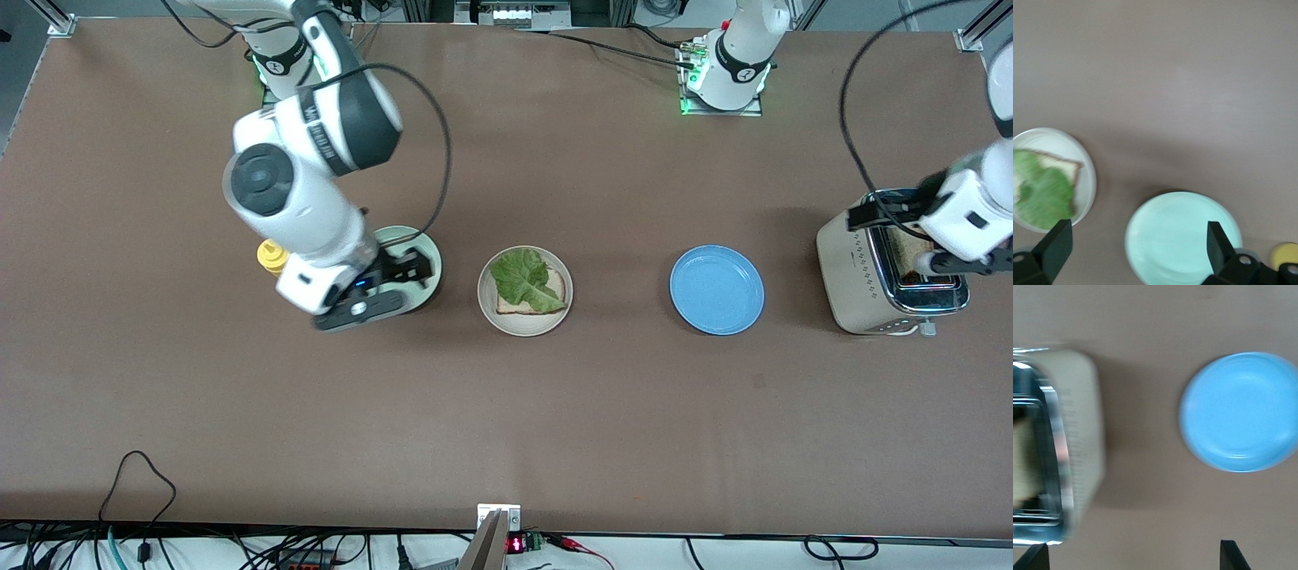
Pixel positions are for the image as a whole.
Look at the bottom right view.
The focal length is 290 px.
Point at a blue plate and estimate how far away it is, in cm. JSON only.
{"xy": [1247, 412], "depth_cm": 47.7}
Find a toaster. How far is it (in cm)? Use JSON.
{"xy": [1081, 443], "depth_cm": 39.0}
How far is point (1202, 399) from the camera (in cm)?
47.2
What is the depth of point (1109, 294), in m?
0.44
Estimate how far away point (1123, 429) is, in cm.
51.1
